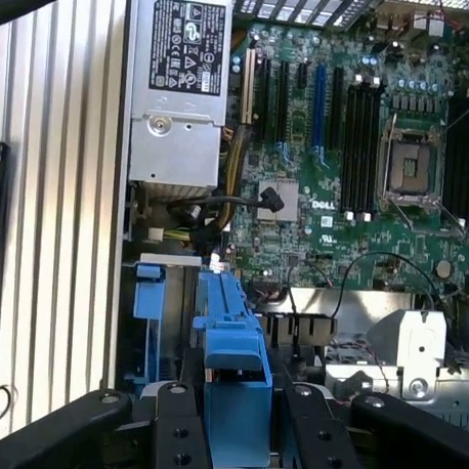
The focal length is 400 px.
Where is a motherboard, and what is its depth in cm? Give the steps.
Pixel: (358, 153)
Endpoints: (350, 263), (358, 32)
Size in pixels = sqrt((358 - 350)^2 + (263 - 32)^2) = 231 px
Actual size ≈ 26.1 cm
Depth = focal length * actual size / size in pixels = 400 * 26.1 / 231 = 45.2 cm
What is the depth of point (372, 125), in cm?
45.2
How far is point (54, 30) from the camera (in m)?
0.432
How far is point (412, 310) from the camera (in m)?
0.383
